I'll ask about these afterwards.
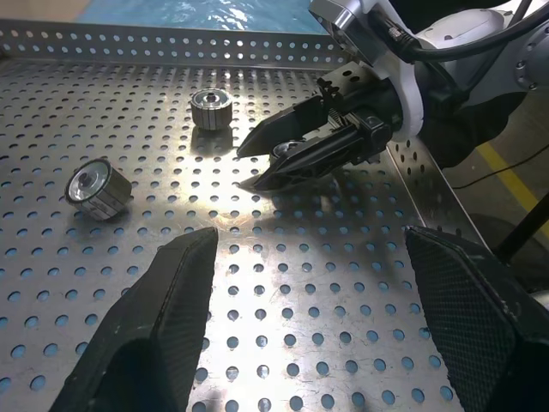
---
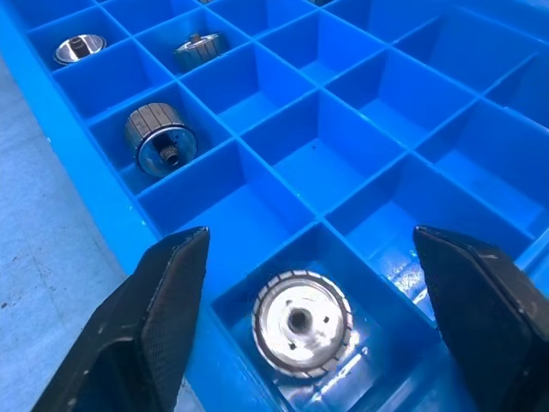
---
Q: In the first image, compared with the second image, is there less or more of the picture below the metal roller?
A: more
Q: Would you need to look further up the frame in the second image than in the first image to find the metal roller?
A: no
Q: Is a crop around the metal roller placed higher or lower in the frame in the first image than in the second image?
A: higher
